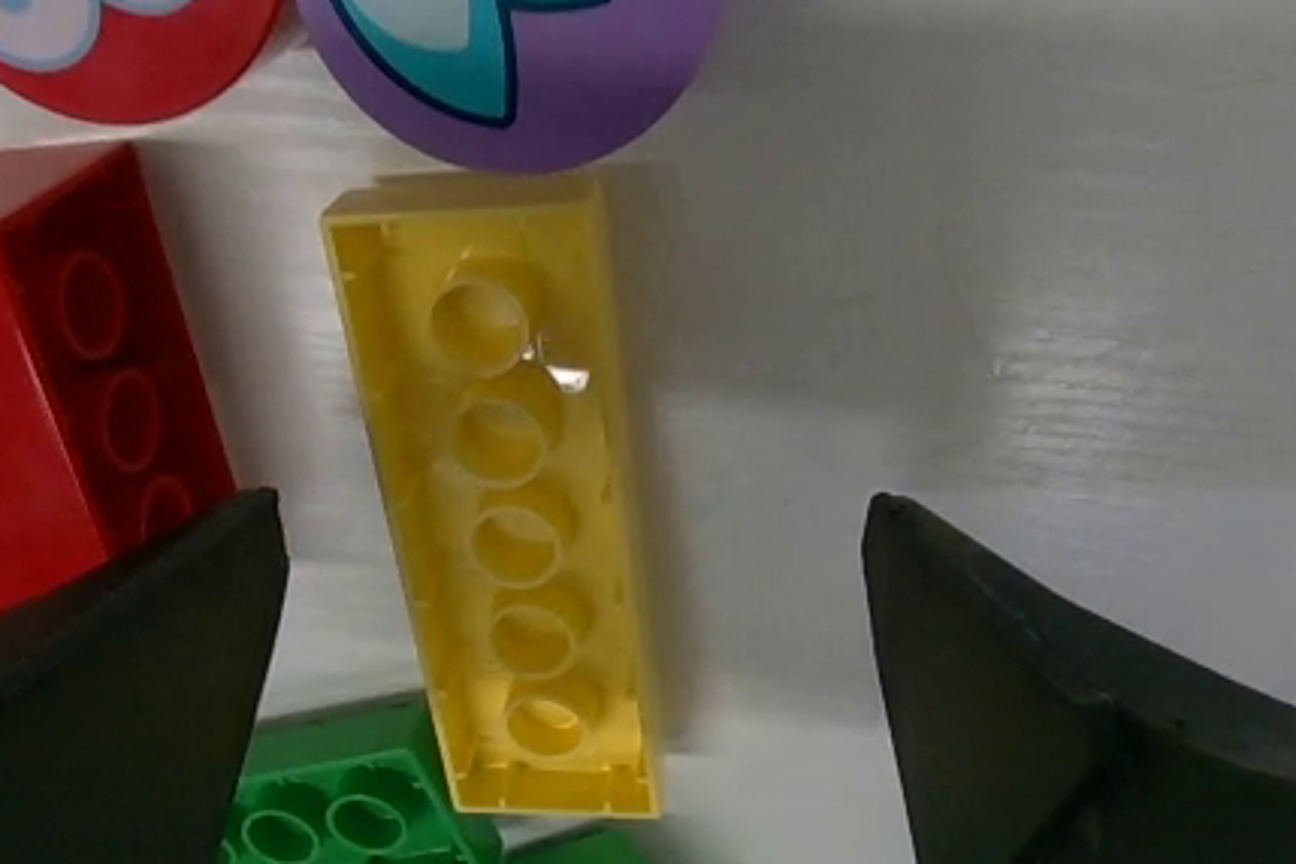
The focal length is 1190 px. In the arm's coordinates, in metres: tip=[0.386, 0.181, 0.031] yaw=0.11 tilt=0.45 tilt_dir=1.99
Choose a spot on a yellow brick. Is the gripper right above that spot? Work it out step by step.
Yellow brick: at (472, 279)
Where the gripper would land: (574, 505)
Offset right in the picture ≈ -0.011 m
Offset up in the picture ≈ 0.031 m
Picture right, in the arm's axes = (cos(yaw), sin(yaw)) = (cos(0.11), sin(0.11)) = (0.994, 0.110)
Picture up, in the arm's axes = (-sin(yaw), cos(yaw)) = (-0.110, 0.994)
Move = offset right · picture right + offset up · picture up = -0.011 · (0.994, 0.110) + 0.031 · (-0.110, 0.994) = (-0.014, 0.030) m
New position = tip + move = (0.386, 0.181) + (-0.014, 0.030) = (0.372, 0.211) m
Length of the move = √((-0.014)² + 0.030²) = 0.033 m
Lined up (within 0.02 m)? 0.033 ≥ 0.02, so no
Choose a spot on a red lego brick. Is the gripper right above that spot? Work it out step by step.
Red lego brick: at (16, 300)
Where the gripper would land: (574, 505)
Offset right in the picture ≈ -0.056 m
Offset up in the picture ≈ 0.034 m
Picture right, in the arm's axes = (cos(yaw), sin(yaw)) = (cos(0.11), sin(0.11)) = (0.994, 0.110)
Picture up, in the arm's axes = (-sin(yaw), cos(yaw)) = (-0.110, 0.994)
Move = offset right · picture right + offset up · picture up = -0.056 · (0.994, 0.110) + 0.034 · (-0.110, 0.994) = (-0.059, 0.028) m
New position = tip + move = (0.386, 0.181) + (-0.059, 0.028) = (0.327, 0.209) m
Length of the move = √((-0.059)² + 0.028²) = 0.065 m
Lined up (within 0.02 m)? 0.065 ≥ 0.02, so no
